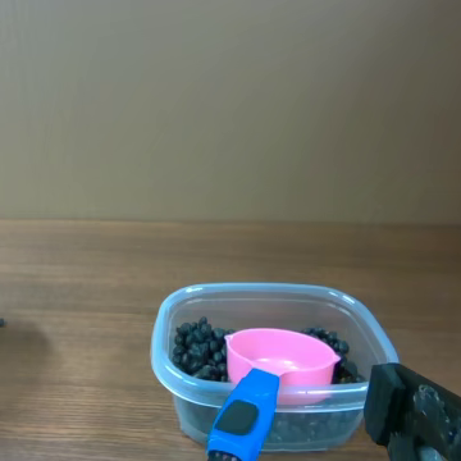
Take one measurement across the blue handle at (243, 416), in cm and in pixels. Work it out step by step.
True size ≈ 2.4 cm
Opposite edges: (222, 407), (269, 428)
Size in the image = √((269 - 222)² + (428 - 407)²) = 51 px
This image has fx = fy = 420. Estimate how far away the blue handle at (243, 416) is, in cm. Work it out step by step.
Distance from the camera = focal length · true size / size in the image = 420 · 2.4 / 51 = 19.8 cm
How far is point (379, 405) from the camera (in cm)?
9.5
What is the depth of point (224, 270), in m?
0.506
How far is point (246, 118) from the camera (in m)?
0.576
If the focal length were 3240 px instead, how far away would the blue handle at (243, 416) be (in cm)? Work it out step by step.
Distance from the camera = focal length · true size / size in the image = 3240 · 2.4 / 51 = 152.5 cm
